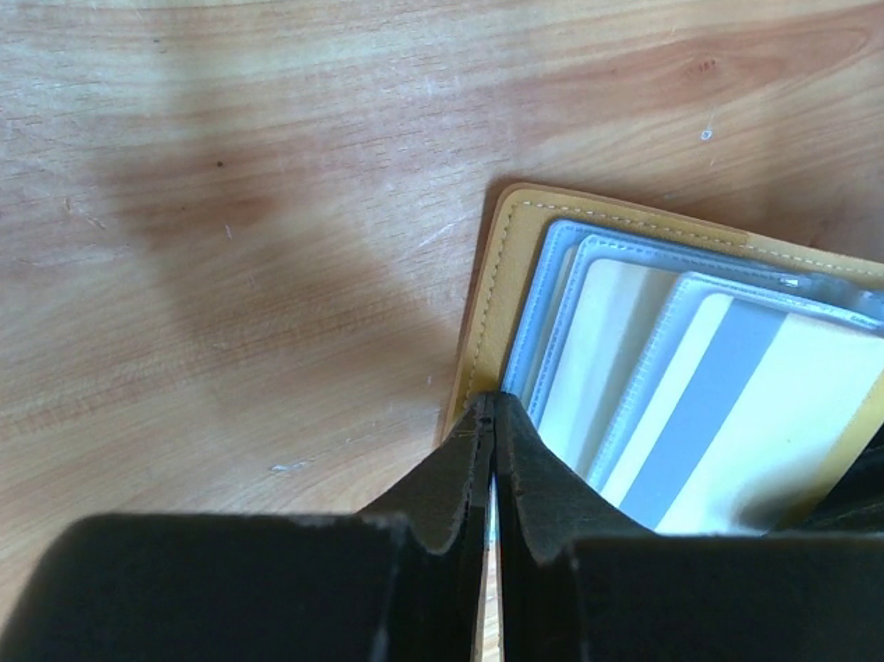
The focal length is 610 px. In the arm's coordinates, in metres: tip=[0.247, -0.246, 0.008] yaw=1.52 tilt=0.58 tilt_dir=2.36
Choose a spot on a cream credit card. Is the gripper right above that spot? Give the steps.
Cream credit card: at (760, 418)
Going straight down, the gripper lands at: (484, 394)
Error right in the image ≈ 0.052 m
Error up in the image ≈ 0.004 m
Image right, in the arm's axes = (cos(yaw), sin(yaw)) = (cos(1.52), sin(1.52)) = (0.051, 0.999)
Image up, in the arm's axes = (-sin(yaw), cos(yaw)) = (-0.999, 0.051)
Move = error right · image right + error up · image up = 0.052 · (0.051, 0.999) + 0.004 · (-0.999, 0.051) = (-0.001, 0.052) m
Goal = tip + move = (0.247, -0.246) + (-0.001, 0.052) = (0.246, -0.194) m
Distance to move = √((-0.001)² + 0.052²) = 0.052 m
Lined up (within 0.02 m)? 0.052 ≥ 0.02, so no
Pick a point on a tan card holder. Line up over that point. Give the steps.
Tan card holder: at (497, 272)
Going straight down, the gripper lands at: (484, 394)
Error right in the image ≈ 0.000 m
Error up in the image ≈ 0.034 m
Image right, in the arm's axes = (cos(yaw), sin(yaw)) = (cos(1.52), sin(1.52)) = (0.051, 0.999)
Image up, in the arm's axes = (-sin(yaw), cos(yaw)) = (-0.999, 0.051)
Move = error right · image right + error up · image up = 0.000 · (0.051, 0.999) + 0.034 · (-0.999, 0.051) = (-0.034, 0.002) m
Goal = tip + move = (0.247, -0.246) + (-0.034, 0.002) = (0.213, -0.244) m
Distance to move = √((-0.034)² + 0.002²) = 0.034 m
Lined up to begin with (within 0.02 m)? 0.034 ≥ 0.02, so no
